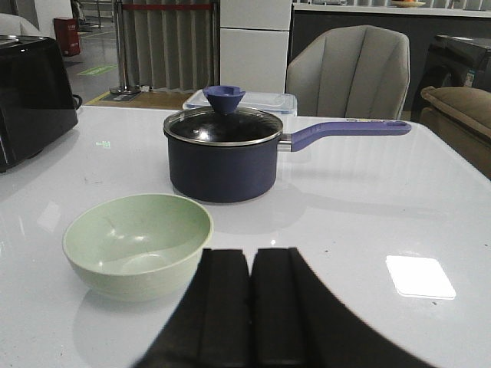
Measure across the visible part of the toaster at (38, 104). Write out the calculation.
True size: about 19.4 cm
Edges: (38, 37), (38, 152)
Size in the image = 152 - 37 = 115 px
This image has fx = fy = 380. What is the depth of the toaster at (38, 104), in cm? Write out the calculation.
Depth = focal length * true size / size in the image = 380 * 19.4 / 115 = 64.1 cm
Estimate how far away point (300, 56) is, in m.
1.59
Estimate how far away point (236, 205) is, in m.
0.52
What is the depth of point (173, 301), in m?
0.36
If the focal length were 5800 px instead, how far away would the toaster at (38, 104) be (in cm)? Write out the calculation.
Depth = focal length * true size / size in the image = 5800 * 19.4 / 115 = 978.4 cm
